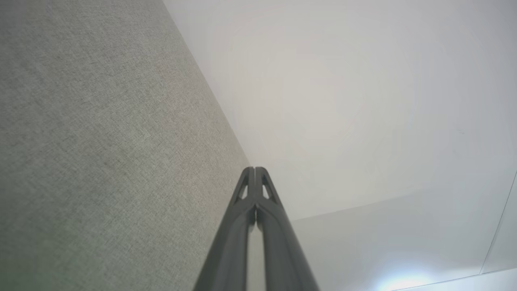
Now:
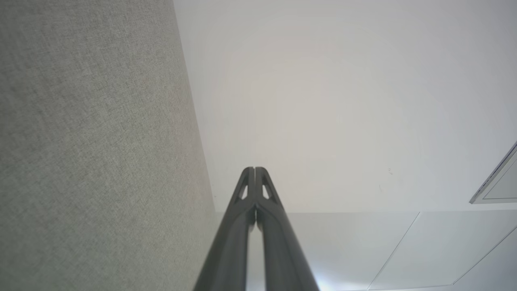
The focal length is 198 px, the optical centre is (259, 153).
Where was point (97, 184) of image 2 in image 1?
[175, 217]
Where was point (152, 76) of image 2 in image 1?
[192, 121]
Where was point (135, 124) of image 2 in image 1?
[190, 163]
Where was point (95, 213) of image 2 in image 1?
[179, 240]
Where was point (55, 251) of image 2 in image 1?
[158, 274]
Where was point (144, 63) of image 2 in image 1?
[184, 113]
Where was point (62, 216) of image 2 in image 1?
[157, 247]
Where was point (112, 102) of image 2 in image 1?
[170, 152]
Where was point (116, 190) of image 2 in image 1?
[190, 218]
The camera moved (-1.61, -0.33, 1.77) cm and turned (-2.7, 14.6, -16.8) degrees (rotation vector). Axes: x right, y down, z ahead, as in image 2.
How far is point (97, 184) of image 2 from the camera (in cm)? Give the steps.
Same point in image 1: (175, 217)
Lens distortion: small
Without the rotation = (175, 217) rotated by (2.7, -14.6, 16.8) degrees = (92, 178)
Shift in y = 178 − 184 = -6 px, too small to triangulate
Estimated depth ≈ 15.9 cm
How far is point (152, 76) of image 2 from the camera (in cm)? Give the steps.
Same point in image 1: (192, 121)
Lens distortion: small
Without the rotation = (192, 121) rotated by (2.7, -14.6, 16.8) degrees = (145, 78)
Shift in x = 145 − 152 = -7 px, too small to triangulate
Estimated depth ≈ 24.6 cm
